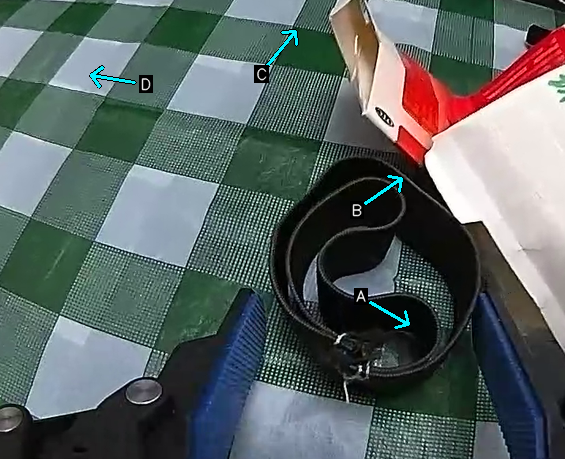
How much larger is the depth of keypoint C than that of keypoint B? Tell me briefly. Approximately 6.8 centimeters.
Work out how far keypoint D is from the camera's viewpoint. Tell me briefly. About 18.4 centimeters.
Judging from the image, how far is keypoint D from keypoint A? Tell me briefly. Best guess: 15.5 centimeters.
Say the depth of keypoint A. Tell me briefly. Maybe 12.3 centimeters.
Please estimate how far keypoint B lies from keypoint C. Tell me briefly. About 10.1 centimeters.
